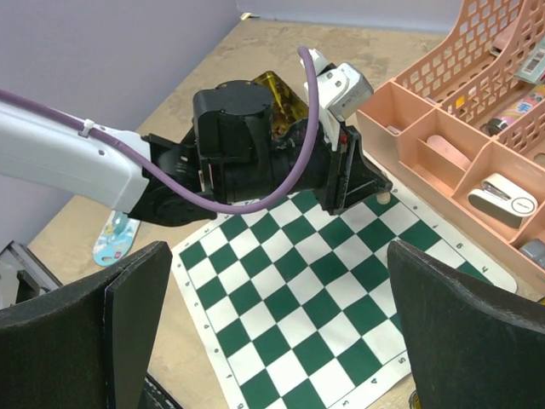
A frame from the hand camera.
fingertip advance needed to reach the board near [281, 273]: 158 millimeters
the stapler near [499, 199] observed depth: 391 millimeters
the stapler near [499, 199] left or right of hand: right
